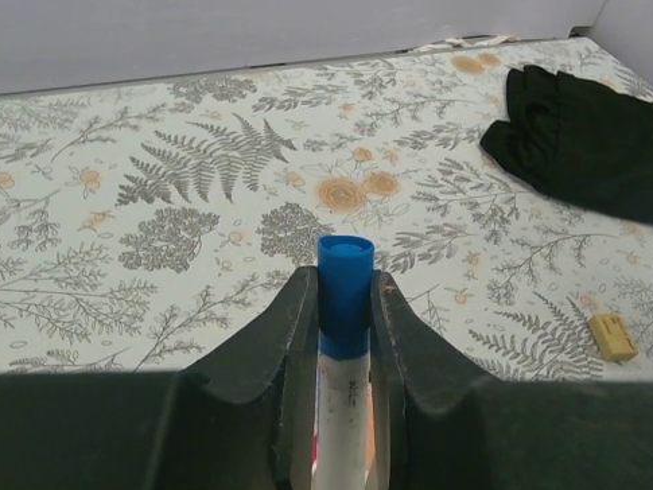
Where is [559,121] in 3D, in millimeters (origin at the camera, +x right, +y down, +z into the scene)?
(240, -127, 526)

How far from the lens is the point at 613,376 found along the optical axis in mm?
364

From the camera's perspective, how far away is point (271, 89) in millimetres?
513

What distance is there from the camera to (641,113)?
0.572 meters

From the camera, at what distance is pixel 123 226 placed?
0.377 metres

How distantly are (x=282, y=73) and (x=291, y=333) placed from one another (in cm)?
47.7

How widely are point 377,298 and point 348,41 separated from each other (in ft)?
1.754

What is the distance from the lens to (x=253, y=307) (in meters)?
0.353

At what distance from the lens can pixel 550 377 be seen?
355 mm

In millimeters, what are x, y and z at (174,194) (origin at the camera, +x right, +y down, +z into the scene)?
(-115, -39, 404)

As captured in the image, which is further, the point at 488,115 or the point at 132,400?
the point at 488,115

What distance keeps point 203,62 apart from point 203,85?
0.051 m

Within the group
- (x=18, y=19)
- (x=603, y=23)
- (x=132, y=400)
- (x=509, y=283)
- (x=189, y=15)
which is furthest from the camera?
(x=603, y=23)

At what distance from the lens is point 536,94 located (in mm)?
554

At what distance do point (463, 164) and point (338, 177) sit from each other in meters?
0.125

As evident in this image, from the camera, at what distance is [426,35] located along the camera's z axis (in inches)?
25.16

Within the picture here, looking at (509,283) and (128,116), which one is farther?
(128,116)

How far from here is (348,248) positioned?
140mm

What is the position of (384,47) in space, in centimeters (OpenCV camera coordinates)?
(7.0, -23.9, 62.5)

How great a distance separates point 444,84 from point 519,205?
0.610ft

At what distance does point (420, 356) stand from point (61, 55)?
1.615 ft

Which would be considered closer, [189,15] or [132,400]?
[132,400]

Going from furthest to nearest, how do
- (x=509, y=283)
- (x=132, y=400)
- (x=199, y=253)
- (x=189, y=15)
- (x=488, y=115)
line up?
(x=488, y=115), (x=189, y=15), (x=509, y=283), (x=199, y=253), (x=132, y=400)
